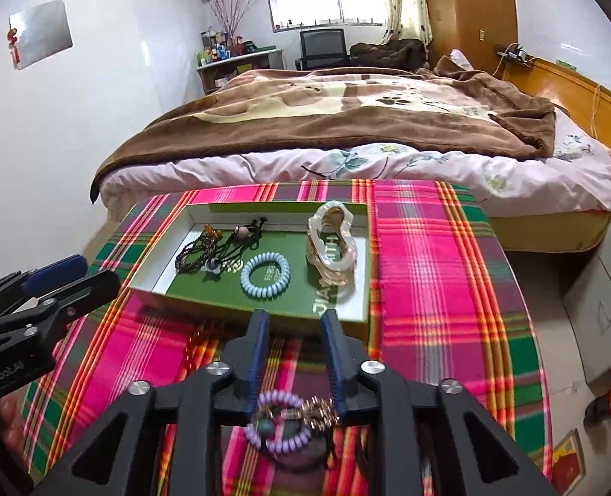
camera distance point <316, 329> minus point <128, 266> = -10.4 centimeters.
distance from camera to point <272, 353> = 21.0 centimeters.
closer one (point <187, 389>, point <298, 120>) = Point <187, 389>.
